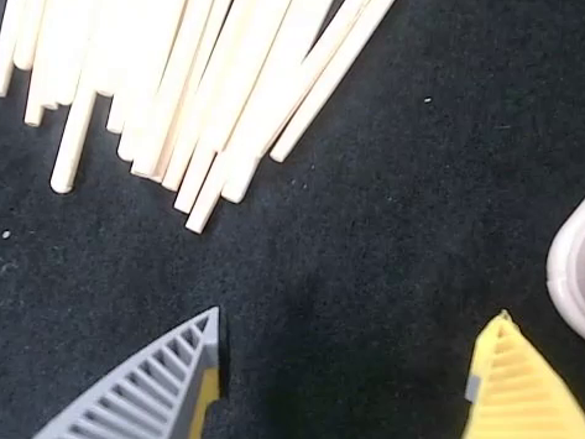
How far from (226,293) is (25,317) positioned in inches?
2.82

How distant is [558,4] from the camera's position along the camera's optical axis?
0.179m

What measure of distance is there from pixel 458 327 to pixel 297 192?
0.064 meters

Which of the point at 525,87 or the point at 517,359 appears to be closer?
the point at 517,359

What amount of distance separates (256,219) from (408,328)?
58mm

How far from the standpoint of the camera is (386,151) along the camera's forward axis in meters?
0.179

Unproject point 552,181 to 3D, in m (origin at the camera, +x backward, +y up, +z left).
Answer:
(-0.170, 0.011, -0.076)

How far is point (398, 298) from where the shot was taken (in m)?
0.170

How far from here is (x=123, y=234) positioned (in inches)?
7.30

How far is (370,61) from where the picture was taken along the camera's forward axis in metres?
0.186

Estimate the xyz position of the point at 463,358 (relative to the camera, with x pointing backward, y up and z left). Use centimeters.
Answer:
(-16.4, -4.0, -5.0)

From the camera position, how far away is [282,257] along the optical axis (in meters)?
0.177

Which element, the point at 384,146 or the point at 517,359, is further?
the point at 384,146

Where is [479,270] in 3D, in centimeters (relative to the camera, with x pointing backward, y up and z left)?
(-16.8, -1.5, -5.5)

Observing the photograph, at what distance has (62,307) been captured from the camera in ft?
0.609

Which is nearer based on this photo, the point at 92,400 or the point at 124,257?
the point at 92,400

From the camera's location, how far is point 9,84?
8.18 inches

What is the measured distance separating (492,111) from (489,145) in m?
0.011

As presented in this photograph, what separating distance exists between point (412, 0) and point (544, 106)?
0.054 meters

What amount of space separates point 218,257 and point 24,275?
0.232 ft

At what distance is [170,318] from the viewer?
0.180 meters
